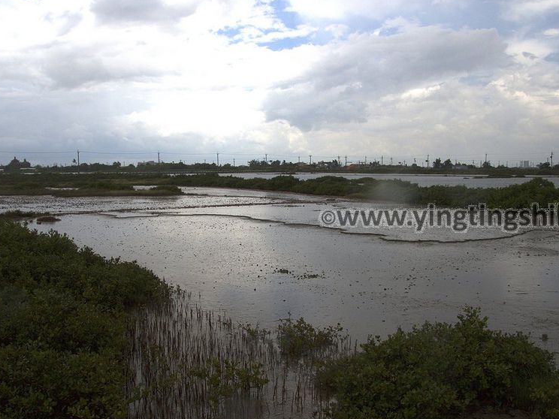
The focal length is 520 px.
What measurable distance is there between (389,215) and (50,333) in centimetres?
2324

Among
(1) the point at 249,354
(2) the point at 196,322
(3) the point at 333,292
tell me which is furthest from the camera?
(3) the point at 333,292

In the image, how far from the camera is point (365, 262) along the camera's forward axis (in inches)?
576

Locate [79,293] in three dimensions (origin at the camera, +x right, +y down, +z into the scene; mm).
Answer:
(-3413, 1429, 8637)

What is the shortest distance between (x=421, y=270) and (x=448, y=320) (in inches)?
175

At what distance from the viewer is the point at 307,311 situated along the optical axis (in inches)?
378

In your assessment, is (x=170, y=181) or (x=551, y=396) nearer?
(x=551, y=396)

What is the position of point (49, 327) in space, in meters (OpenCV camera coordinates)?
(-2.93, 1.51, 6.43)

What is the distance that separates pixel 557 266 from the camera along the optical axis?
13.9 metres

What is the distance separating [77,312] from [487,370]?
17.0 ft

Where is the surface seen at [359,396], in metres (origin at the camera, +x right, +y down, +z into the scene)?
(0.80, 1.88, 5.21)

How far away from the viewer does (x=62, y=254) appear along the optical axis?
1029 centimetres

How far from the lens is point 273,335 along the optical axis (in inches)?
325

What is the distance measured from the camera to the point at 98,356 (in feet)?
19.3

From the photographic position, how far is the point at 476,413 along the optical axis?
18.1ft

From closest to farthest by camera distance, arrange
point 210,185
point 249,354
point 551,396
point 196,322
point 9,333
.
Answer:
point 551,396 < point 9,333 < point 249,354 < point 196,322 < point 210,185

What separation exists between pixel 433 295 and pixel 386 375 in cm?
585

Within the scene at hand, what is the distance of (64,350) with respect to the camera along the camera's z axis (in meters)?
6.27

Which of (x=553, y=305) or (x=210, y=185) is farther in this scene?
(x=210, y=185)

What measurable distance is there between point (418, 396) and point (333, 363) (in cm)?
168

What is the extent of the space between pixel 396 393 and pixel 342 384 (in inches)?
21.2

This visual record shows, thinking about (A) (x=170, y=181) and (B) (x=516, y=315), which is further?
(A) (x=170, y=181)

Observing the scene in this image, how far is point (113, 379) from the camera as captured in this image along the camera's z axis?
18.6ft
